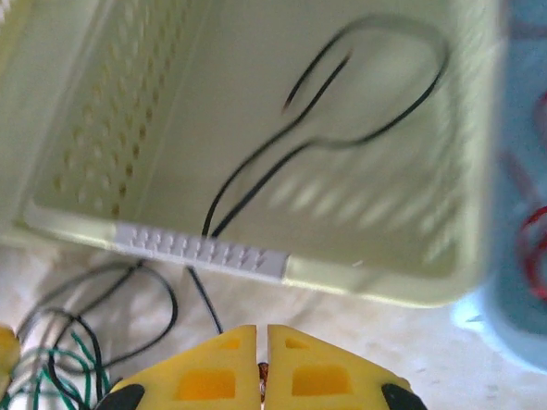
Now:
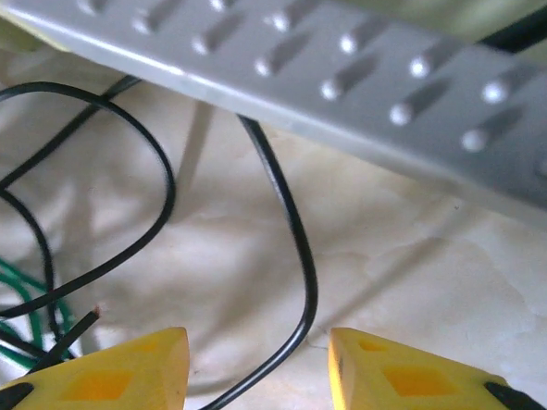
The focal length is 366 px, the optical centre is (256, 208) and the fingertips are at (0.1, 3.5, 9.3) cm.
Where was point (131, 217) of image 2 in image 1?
[152, 325]
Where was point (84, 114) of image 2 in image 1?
[126, 276]
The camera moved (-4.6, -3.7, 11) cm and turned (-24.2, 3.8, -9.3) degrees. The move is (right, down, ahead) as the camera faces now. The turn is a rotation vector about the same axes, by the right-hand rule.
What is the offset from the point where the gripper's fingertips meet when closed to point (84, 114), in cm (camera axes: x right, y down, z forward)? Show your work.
Match in image 1: (126, 276)
Lens distortion: too large to triangulate
Depth ~ 12.6 cm
Right of the camera = (x - centre x) * depth / focal length = (84 - 256) * 12.6 / 366 = -5.9 cm
Down from the camera = (y - centre y) * depth / focal length = (114 - 208) * 12.6 / 366 = -3.2 cm
Offset = (right, down, depth) - fingertips = (-5.9, -3.2, 12.6) - (0.1, 3.5, 9.3) = (-6.0, -6.7, 3.3) cm
Between the fingers? no
